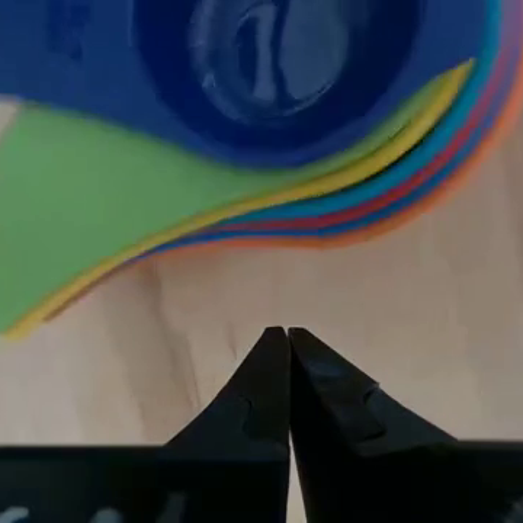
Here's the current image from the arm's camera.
My fingers need to get to the green handle at x=61, y=196. Left or right, up or down, forward or back, by how much each, in cm? No need to be exact.
Answer: left by 5 cm, up by 3 cm and forward by 0 cm
